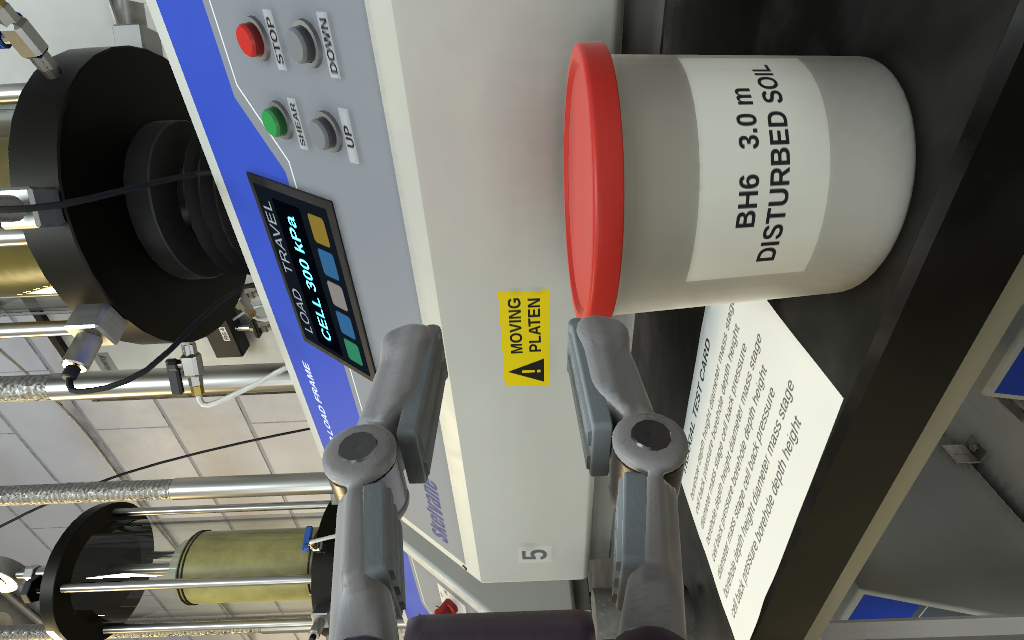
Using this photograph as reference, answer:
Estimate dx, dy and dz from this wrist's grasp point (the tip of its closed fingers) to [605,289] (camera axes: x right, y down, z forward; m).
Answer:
(0.032, -0.022, 0.054)

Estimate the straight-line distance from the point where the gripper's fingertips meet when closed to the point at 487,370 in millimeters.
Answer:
211

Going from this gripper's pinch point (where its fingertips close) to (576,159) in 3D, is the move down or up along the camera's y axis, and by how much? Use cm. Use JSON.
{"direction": "up", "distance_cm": 7.6}

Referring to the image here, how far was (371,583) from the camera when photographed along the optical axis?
0.250ft

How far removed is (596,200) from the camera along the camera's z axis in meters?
0.16

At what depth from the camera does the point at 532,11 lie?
0.22m

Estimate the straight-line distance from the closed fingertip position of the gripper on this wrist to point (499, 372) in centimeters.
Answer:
21.2

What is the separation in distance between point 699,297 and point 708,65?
0.08 meters

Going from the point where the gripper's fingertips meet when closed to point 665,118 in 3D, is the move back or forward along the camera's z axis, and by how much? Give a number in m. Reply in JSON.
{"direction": "forward", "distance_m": 0.042}

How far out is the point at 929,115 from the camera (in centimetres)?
15.8

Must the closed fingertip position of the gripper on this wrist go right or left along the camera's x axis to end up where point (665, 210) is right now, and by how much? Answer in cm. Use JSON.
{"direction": "right", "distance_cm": 4.8}

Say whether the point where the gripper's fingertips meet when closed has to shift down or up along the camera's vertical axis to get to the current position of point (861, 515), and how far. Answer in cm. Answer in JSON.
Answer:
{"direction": "down", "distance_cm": 7.7}

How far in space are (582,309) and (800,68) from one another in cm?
10.9

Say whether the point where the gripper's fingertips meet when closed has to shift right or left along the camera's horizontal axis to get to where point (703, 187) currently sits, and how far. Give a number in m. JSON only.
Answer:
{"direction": "right", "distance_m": 0.059}

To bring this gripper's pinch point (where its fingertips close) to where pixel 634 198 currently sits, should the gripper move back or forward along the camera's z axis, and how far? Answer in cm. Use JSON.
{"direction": "forward", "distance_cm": 4.2}

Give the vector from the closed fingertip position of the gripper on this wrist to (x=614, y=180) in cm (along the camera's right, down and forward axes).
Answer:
(3.1, -5.3, 3.7)

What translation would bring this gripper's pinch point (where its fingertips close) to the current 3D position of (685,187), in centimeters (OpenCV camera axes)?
(5.4, -5.2, 4.2)

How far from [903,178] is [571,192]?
4.74 inches

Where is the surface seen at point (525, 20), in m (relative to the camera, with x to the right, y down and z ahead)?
(0.006, -0.123, 0.220)

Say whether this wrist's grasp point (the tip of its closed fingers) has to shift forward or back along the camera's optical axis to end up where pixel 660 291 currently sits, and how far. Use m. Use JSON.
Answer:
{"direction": "forward", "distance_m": 0.063}
